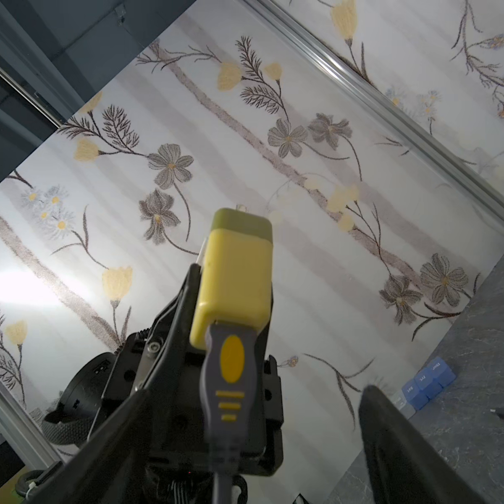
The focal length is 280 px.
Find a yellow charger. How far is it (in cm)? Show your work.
Position in the image: (237, 263)
Edges: (201, 276), (271, 289)
Apparent size = √((271 − 201)² + (289 − 276)²) = 71 px
Real size ≈ 2.8 cm
Depth = focal length × real size / apparent size = 280 × 2.8 / 71 = 11.0 cm
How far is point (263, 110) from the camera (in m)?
0.713
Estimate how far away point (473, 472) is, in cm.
33.0
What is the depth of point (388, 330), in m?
0.629
